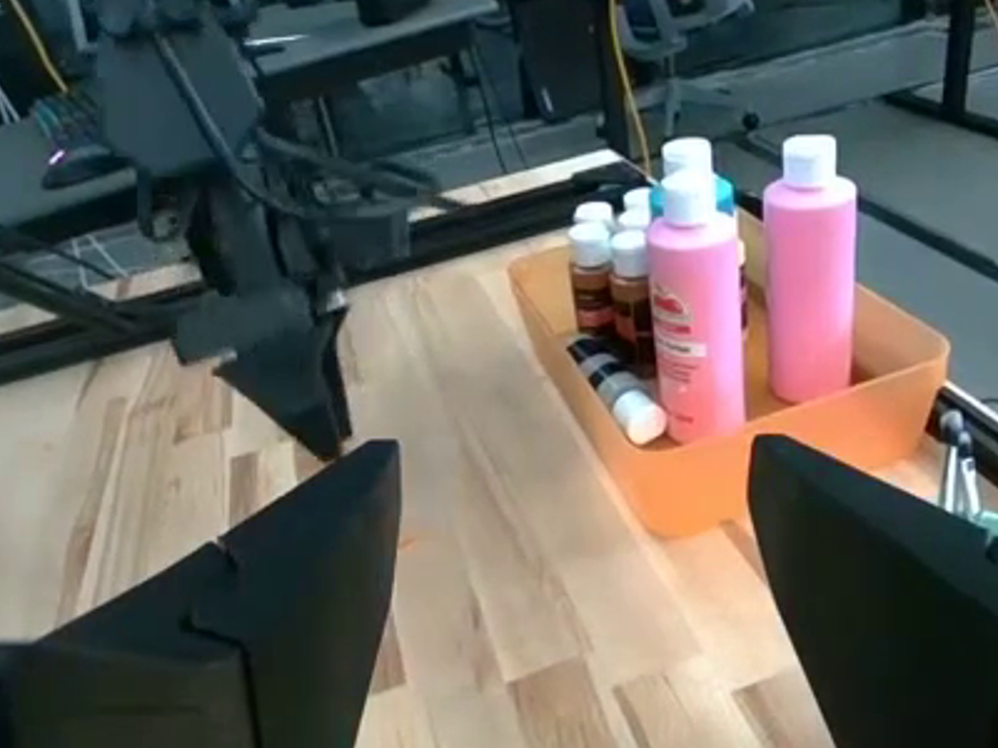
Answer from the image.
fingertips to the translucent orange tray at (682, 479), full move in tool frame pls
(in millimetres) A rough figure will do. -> Right by 74 mm, down by 159 mm, forward by 256 mm
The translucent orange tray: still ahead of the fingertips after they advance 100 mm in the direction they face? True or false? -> True
